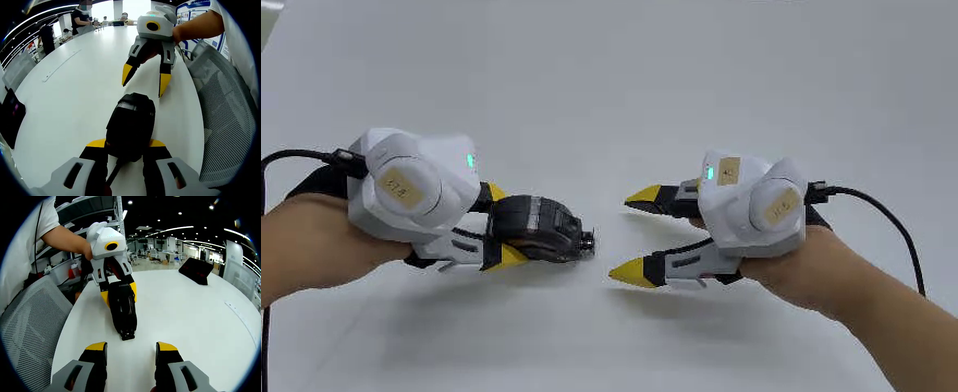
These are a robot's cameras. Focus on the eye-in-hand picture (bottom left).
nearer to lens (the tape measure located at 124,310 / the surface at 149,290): the tape measure located at 124,310
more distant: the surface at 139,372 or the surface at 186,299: the surface at 186,299
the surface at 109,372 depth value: 3.7 in
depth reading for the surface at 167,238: 158.5 in
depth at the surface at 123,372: 3.8 in
